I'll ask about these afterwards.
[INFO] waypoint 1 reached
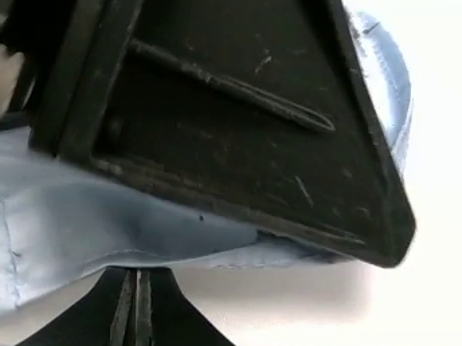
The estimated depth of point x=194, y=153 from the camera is 4 inches.
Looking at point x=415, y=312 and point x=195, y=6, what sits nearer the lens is point x=195, y=6.
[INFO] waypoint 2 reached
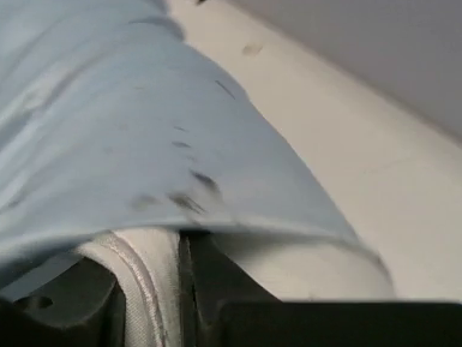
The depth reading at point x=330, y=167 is 23 inches.
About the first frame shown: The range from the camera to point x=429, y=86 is 17 inches.
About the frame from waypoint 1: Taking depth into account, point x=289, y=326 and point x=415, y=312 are 3 inches apart.
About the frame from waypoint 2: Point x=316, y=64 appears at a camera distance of 27 inches.
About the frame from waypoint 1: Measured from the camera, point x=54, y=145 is 3 inches away.
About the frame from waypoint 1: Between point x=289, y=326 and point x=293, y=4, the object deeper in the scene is point x=289, y=326.
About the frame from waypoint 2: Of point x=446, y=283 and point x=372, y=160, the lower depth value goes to point x=446, y=283.
